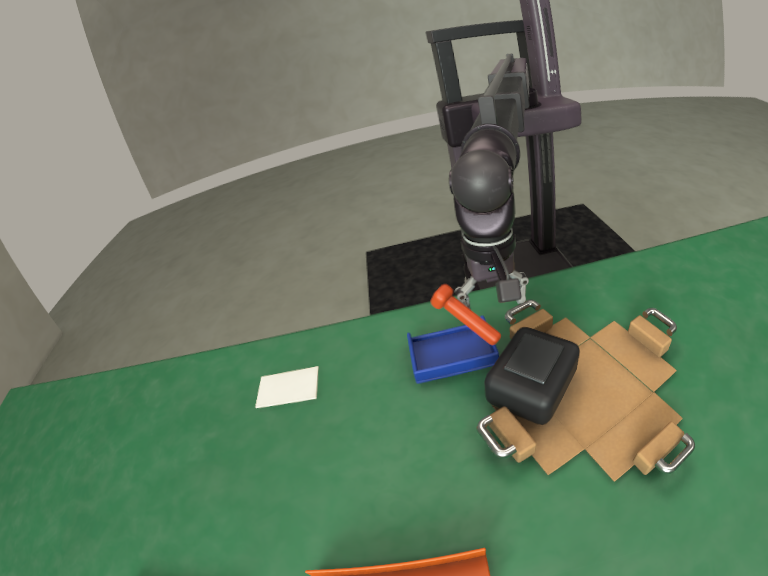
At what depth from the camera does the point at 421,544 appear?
37.3 centimetres

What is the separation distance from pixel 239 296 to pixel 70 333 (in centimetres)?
206.4

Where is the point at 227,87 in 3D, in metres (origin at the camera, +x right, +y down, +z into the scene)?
(-2.472, -3.167, 5.181)

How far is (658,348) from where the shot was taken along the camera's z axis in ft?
1.53

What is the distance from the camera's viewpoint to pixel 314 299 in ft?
7.59

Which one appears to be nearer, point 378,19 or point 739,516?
point 739,516

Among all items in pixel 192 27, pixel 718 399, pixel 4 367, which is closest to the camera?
pixel 718 399

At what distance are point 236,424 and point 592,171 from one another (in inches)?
130.58

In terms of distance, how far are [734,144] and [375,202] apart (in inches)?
164.13

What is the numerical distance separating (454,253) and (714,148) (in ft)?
11.17

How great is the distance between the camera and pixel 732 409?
365 millimetres

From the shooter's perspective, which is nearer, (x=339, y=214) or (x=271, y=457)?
(x=271, y=457)

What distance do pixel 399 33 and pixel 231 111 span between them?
2.90 m

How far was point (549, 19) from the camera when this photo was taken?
1006 mm

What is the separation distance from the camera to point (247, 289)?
2.60m

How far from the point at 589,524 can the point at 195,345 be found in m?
2.37

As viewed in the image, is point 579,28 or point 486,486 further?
point 579,28

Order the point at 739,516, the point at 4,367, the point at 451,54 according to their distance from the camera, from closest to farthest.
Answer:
the point at 739,516 < the point at 451,54 < the point at 4,367

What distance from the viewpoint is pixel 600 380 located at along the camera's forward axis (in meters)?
0.48

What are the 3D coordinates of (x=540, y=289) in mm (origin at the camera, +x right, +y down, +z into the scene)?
(287, 3, 668)

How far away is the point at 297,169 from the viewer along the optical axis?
4.72 meters

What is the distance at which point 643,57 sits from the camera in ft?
16.59

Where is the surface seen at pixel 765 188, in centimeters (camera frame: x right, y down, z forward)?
(333.5, -87.0, 210.6)
